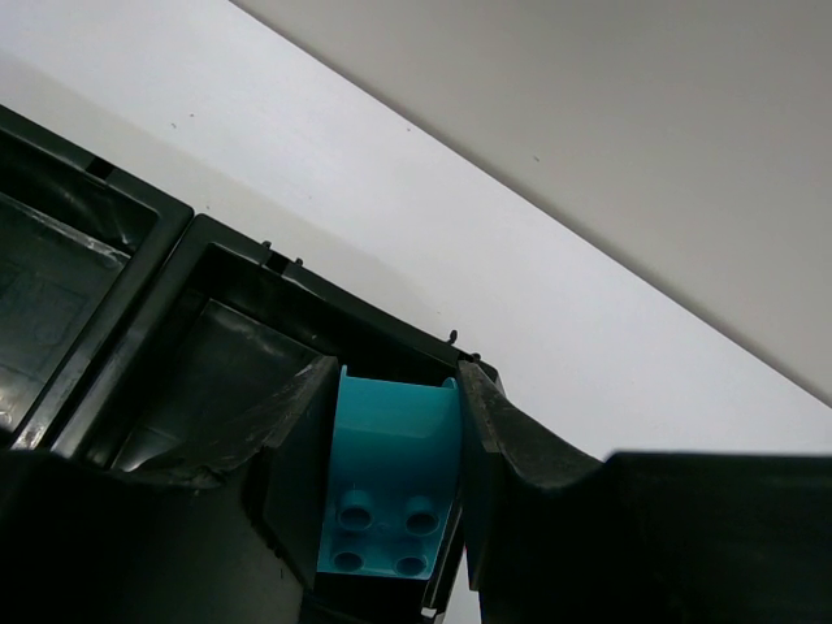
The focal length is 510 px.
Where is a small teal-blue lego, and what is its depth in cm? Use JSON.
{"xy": [397, 436], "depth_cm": 11.9}
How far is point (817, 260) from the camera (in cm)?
30.5
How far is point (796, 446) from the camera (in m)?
0.408
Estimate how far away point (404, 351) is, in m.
0.224
